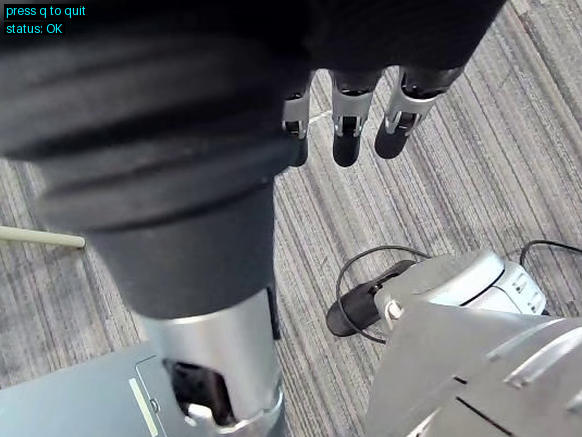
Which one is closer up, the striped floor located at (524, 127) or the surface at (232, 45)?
the surface at (232, 45)
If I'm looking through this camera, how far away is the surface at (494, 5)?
about 6.5 cm
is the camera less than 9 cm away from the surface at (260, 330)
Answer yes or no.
yes
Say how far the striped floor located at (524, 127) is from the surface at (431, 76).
about 55.5 cm
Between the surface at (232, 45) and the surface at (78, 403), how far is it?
about 50.1 cm
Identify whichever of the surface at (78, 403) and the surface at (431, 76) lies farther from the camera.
the surface at (78, 403)
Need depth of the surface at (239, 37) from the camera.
about 4.7 cm
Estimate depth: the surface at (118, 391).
about 45.6 cm
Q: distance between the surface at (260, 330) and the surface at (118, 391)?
about 50.5 cm
